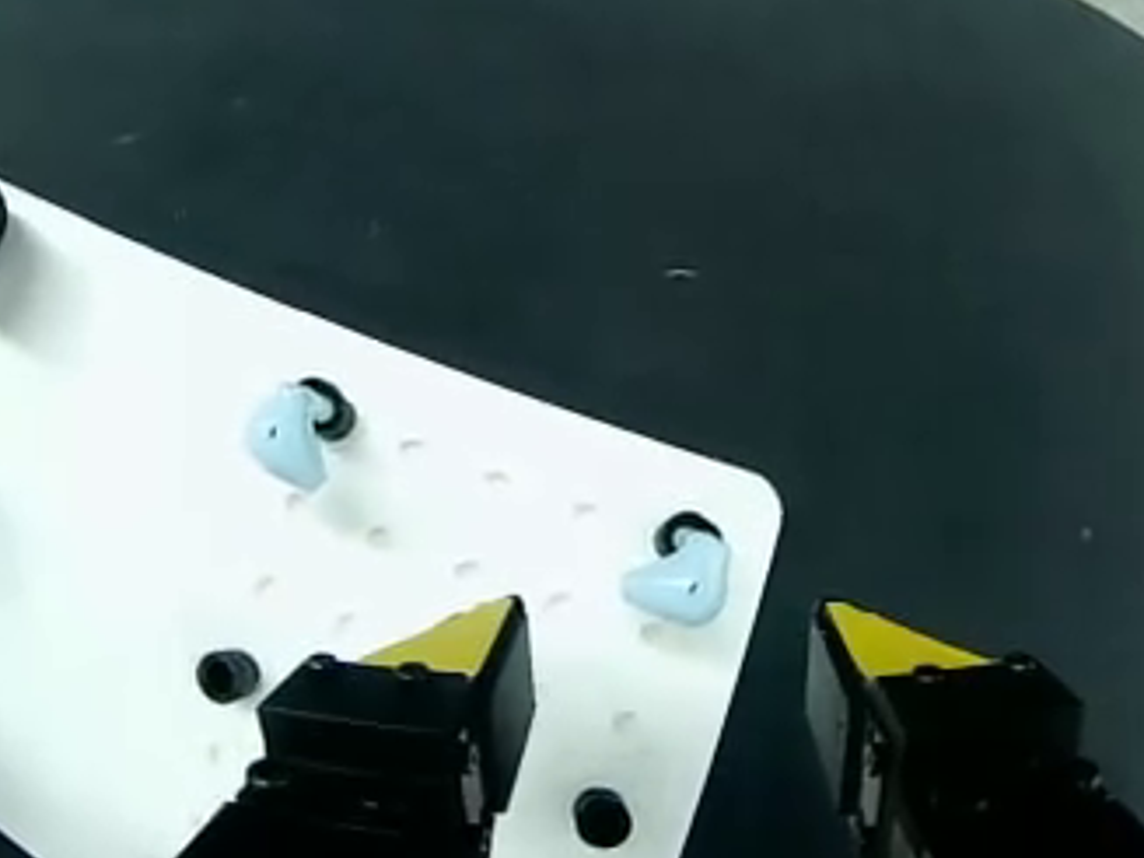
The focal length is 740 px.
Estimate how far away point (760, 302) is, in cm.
18.5
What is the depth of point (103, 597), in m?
0.121
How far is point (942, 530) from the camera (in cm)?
17.2
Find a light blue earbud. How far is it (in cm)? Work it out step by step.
Location: (683, 586)
Endpoints: (662, 615), (707, 524)
Size in pixels = √((707 - 662)² + (615 - 524)²) = 102 px
True size ≈ 1.7 cm
Depth = focal length · true size / size in pixels = 740 · 1.7 / 102 = 12.3 cm
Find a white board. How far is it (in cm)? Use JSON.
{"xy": [85, 534], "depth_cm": 12.4}
